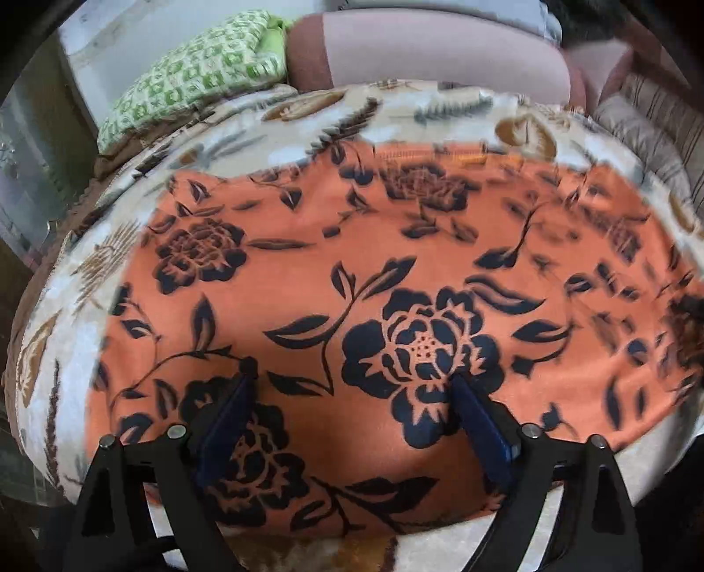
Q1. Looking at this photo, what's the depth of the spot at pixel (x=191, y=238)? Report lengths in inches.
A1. 6.5 in.

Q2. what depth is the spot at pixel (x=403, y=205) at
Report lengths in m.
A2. 0.162 m.

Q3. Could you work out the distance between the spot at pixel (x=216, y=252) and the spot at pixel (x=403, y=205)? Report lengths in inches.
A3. 4.8 in.

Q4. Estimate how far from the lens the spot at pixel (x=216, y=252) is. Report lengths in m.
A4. 0.153 m.

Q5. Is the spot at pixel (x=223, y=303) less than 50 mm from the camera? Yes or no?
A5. No.

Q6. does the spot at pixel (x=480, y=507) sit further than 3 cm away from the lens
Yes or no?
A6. Yes.

